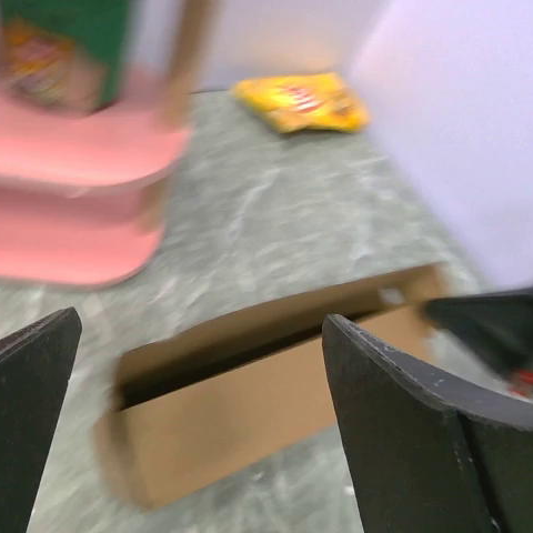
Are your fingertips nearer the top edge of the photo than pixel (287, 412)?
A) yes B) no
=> A)
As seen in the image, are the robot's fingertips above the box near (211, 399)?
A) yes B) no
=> A)
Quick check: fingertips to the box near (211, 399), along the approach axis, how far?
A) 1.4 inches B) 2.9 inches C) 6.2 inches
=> A)
